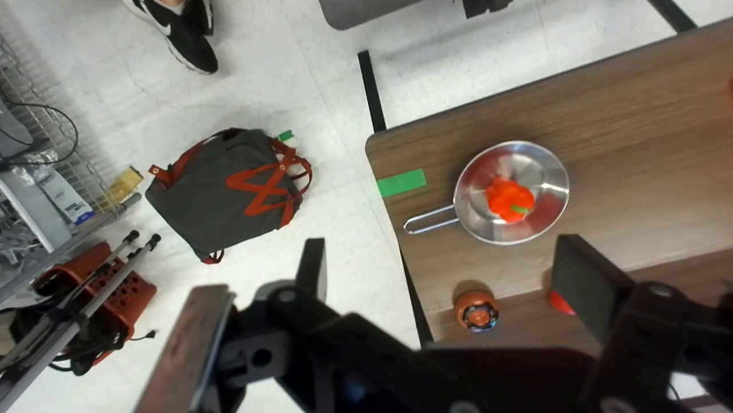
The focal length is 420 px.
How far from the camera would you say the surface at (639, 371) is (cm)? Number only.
7.9

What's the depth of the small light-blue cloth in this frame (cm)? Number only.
Not in the image

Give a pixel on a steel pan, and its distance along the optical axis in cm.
(541, 164), 51.9 cm

